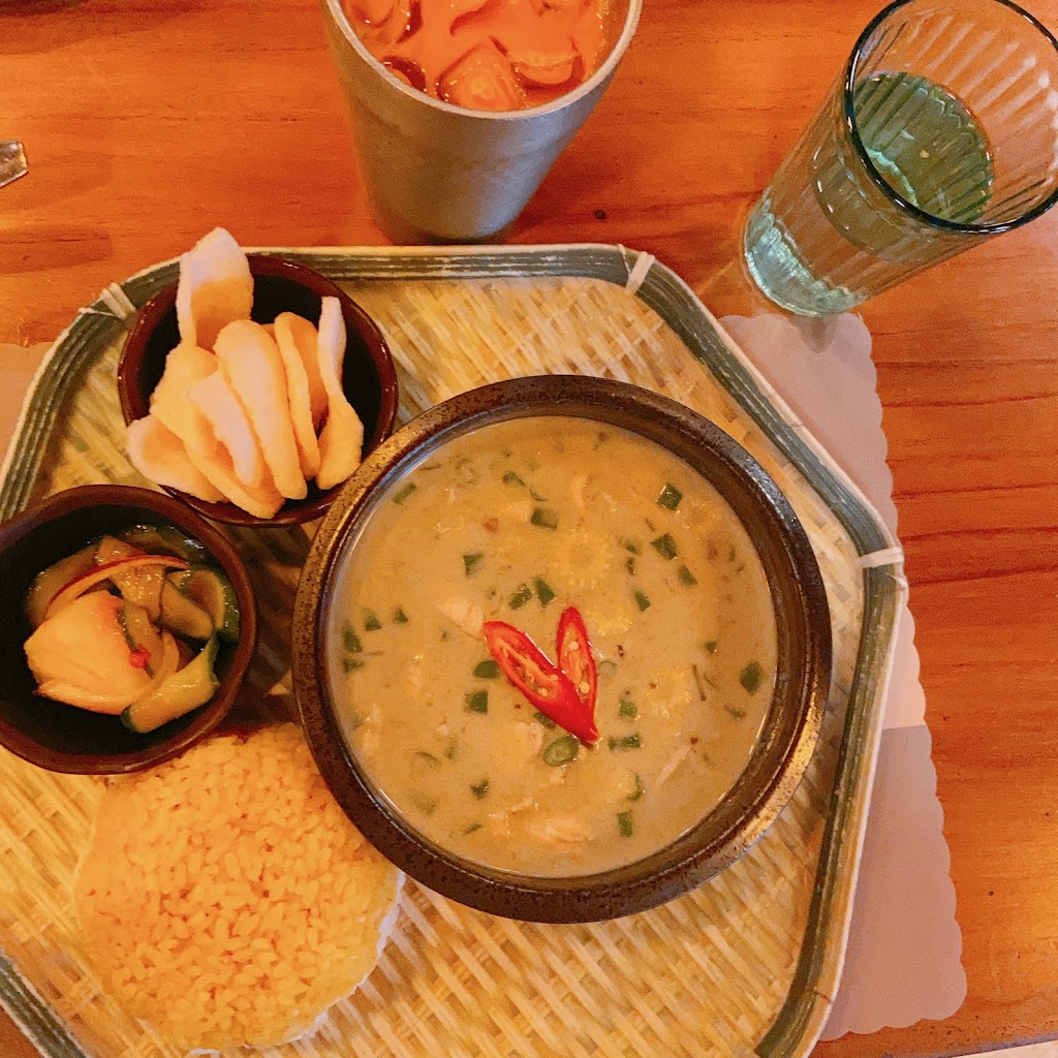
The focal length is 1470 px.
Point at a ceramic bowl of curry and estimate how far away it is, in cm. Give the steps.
Location: (560, 651)
Edges: (514, 380), (607, 918)
Size in the image = √((607 - 514)² + (918 - 380)²) = 546 px
Actual size ≈ 17.2 cm
Distance from the camera = focal length × actual size / size in the image = 1470 × 17.2 / 546 = 46.3 cm
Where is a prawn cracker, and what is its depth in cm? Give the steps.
Location: (338, 405)
Edges: (329, 298), (340, 481)
Size in the image = √((340 - 329)² + (481 - 298)²) = 183 px
Actual size ≈ 5.8 cm
Distance from the camera = focal length × actual size / size in the image = 1470 × 5.8 / 183 = 46.6 cm
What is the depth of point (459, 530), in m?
0.468
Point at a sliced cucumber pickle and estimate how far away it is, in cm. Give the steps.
Location: (176, 693)
Edges: (129, 729), (216, 660)
Size in the image = √((216 - 129)² + (729 - 660)²) = 111 px
Actual size ≈ 3.5 cm
Distance from the camera = focal length × actual size / size in the image = 1470 × 3.5 / 111 = 46.4 cm
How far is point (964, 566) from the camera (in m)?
0.554
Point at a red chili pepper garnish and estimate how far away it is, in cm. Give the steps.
Location: (539, 679)
Edges: (486, 621), (597, 741)
Size in the image = √((597 - 486)² + (741 - 621)²) = 163 px
Actual size ≈ 5.1 cm
Distance from the camera = focal length × actual size / size in the image = 1470 × 5.1 / 163 = 46.0 cm
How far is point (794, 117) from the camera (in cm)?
56.4
